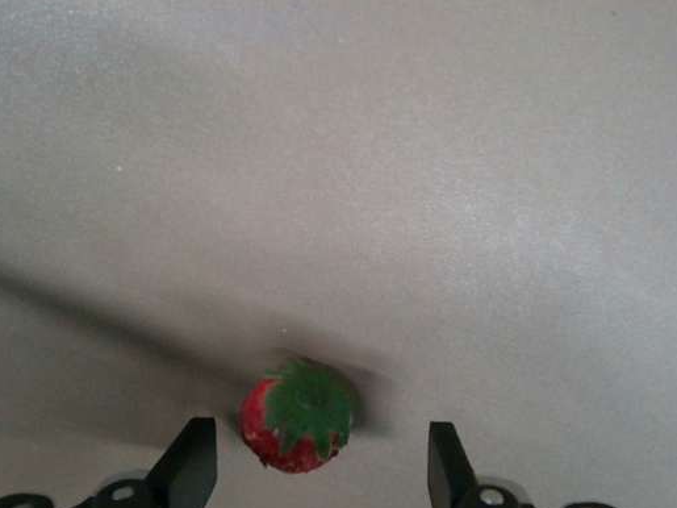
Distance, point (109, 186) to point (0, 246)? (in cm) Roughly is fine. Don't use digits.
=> three centimetres
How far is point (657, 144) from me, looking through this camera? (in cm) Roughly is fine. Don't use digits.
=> sixteen centimetres
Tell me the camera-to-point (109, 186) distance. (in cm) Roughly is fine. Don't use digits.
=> fourteen centimetres
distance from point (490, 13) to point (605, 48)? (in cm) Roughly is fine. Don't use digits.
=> four centimetres
